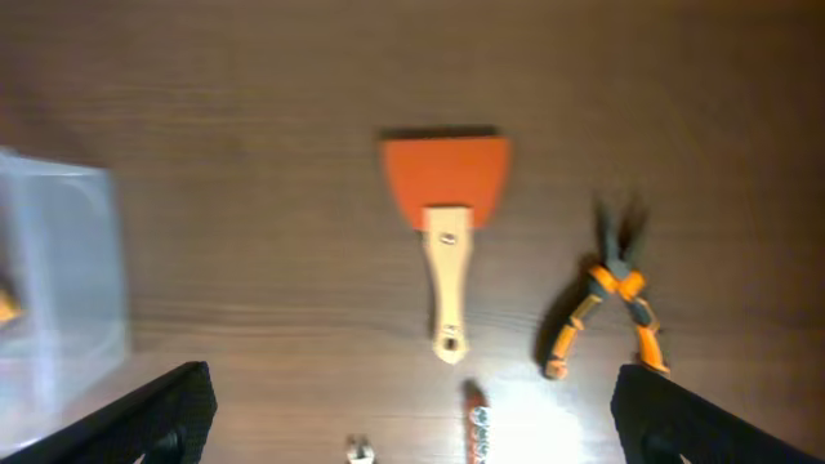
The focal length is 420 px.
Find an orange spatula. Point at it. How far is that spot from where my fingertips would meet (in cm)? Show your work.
Where the fingertips would meet: at (407, 384), depth ≈ 9.5 cm
Orange spatula: at (445, 172), depth ≈ 32.8 cm
Ahead = object depth - fingertip depth = 32.8 - 9.5 = 23.3 cm
Right of the fingertips ≈ 2.9 cm
Down from the fingertips ≈ -8.1 cm
Total distance = √(ahead² + right² + down²) = √(23.3² + 2.9² + (-8.1)²) = 24.8 cm
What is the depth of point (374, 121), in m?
0.338
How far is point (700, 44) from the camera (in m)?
0.339
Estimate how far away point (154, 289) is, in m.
0.348
